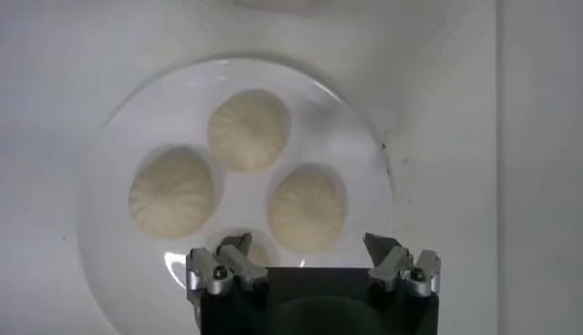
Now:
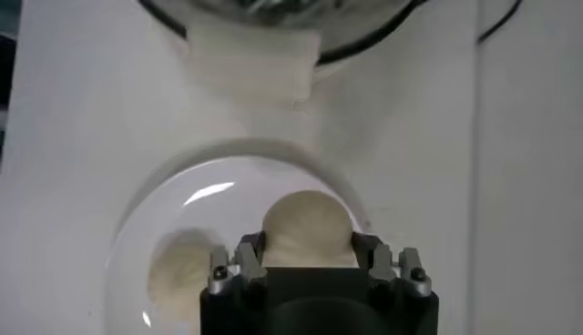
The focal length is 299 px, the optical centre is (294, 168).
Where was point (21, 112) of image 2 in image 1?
out of view
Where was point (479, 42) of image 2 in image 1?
out of view
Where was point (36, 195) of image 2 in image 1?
out of view
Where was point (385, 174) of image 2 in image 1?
[427, 71]
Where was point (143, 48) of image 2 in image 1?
out of view
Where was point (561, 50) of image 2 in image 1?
out of view
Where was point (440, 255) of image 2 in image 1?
[505, 173]
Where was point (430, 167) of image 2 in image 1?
[484, 62]
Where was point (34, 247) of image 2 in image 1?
out of view
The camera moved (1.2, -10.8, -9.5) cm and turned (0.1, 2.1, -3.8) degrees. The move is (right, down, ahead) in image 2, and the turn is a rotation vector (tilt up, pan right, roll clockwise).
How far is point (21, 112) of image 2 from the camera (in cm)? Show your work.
Match in image 1: out of view, so can't triangulate
Depth by eye ~ 36.9 cm
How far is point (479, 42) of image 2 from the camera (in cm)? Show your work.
Match in image 1: out of view, so can't triangulate
Depth by eye ~ 46.7 cm
